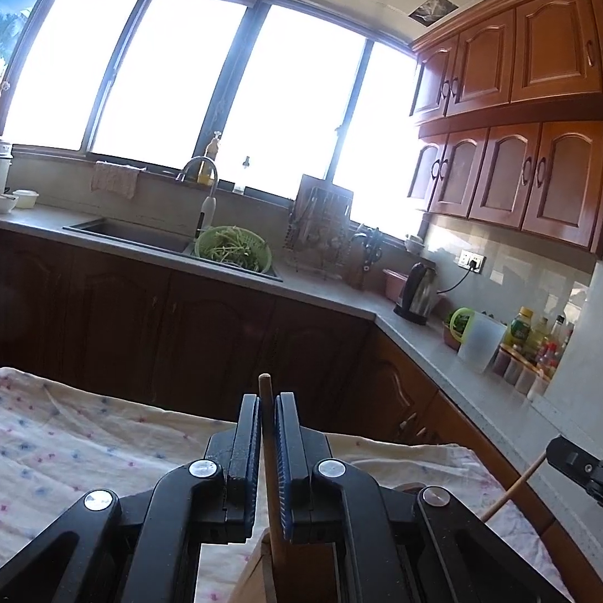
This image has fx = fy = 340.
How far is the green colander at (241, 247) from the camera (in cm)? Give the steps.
Real span ≈ 30.3 cm
Edges: (198, 237), (271, 255)
Span in pixels = √((271 − 198)² + (255 − 237)²) = 75 px
Distance from the camera = focal length × real span / span in pixels = 340 × 30.3 / 75 = 137.4 cm
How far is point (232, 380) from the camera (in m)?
1.210
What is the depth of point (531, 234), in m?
0.796
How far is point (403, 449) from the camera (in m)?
0.466
